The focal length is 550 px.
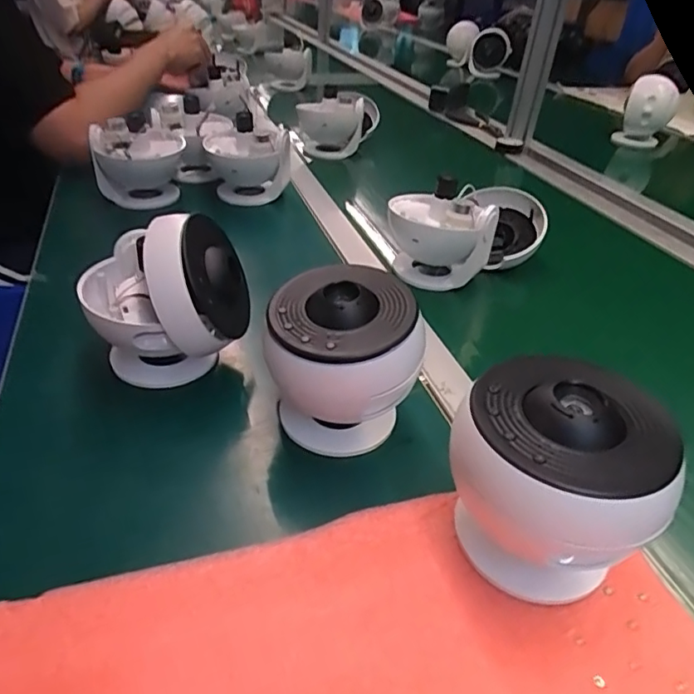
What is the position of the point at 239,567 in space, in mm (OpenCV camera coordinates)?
(-64, 130, 326)

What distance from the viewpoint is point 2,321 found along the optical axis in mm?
862

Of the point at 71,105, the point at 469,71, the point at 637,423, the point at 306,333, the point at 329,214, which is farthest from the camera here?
the point at 469,71

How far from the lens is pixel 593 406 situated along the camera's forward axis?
284 mm

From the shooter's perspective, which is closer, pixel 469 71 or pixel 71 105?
pixel 71 105

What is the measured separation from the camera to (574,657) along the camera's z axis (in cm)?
29.8

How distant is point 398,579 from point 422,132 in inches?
40.64

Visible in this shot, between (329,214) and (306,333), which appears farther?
(329,214)

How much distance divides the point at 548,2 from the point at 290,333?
0.873 metres

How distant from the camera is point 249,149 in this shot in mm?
727

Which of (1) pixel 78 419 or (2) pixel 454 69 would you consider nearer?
(1) pixel 78 419

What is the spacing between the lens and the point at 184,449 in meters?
0.407

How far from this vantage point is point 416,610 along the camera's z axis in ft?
1.026

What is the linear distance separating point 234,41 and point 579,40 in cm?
114.5

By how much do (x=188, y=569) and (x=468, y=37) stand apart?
5.929 feet

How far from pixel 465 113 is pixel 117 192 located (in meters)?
0.789

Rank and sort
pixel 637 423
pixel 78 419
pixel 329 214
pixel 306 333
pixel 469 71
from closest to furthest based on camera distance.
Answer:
pixel 637 423, pixel 306 333, pixel 78 419, pixel 329 214, pixel 469 71

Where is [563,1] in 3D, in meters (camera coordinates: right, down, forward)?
(0.361, -0.578, 0.904)

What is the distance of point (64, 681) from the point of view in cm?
27.2

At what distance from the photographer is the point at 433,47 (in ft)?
7.611

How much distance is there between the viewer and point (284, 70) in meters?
1.232

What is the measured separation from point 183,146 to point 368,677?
66.5 cm

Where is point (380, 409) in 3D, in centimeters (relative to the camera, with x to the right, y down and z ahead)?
(2.4, 4.4, 38.7)
